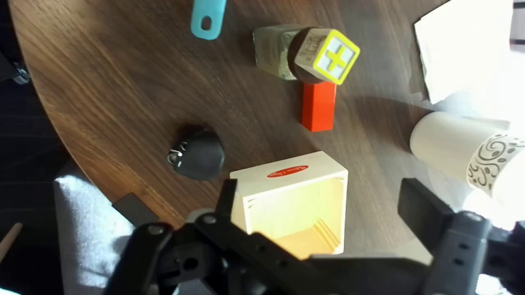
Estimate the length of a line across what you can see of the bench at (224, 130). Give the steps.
Real size: about 45.6 cm
Edge pixels: (55, 130), (411, 130)
Size in pixels = 411 - 55 = 356 px
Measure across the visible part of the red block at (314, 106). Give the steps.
Real size: about 3.8 cm
Edge pixels: (302, 106), (334, 108)
Size in pixels = sqrt((334 - 302)^2 + (108 - 106)^2) = 32 px
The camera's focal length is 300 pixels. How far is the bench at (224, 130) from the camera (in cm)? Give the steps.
Distance = focal length * real size / size in pixels = 300 * 45.6 / 356 = 38.4 cm
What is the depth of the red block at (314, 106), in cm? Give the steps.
Distance = focal length * real size / size in pixels = 300 * 3.8 / 32 = 35.6 cm
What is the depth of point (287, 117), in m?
0.377
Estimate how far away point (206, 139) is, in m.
0.306
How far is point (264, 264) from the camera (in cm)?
8.4
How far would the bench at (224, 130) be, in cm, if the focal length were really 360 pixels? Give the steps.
Distance = focal length * real size / size in pixels = 360 * 45.6 / 356 = 46.1 cm
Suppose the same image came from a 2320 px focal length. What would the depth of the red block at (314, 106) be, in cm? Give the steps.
Distance = focal length * real size / size in pixels = 2320 * 3.8 / 32 = 275.5 cm
